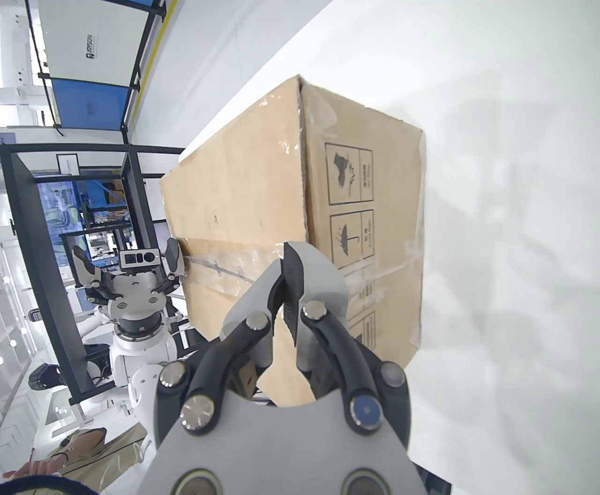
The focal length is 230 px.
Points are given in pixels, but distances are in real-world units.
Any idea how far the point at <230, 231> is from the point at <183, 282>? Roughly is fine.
As the crow flies, the point at <230, 231> to the point at <183, 282> is 23 centimeters.
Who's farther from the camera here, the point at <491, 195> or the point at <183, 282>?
Seen from the camera, of the point at <491, 195> and the point at <183, 282> the further one is the point at <183, 282>.
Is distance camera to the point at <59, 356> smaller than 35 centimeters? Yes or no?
no
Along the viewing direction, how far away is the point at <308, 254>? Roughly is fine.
From the viewpoint of this photo, the point at <308, 254> is 10 centimeters away.
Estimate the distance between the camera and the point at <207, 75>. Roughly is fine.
The camera's distance to the point at <207, 75> comes out to 160 centimeters.
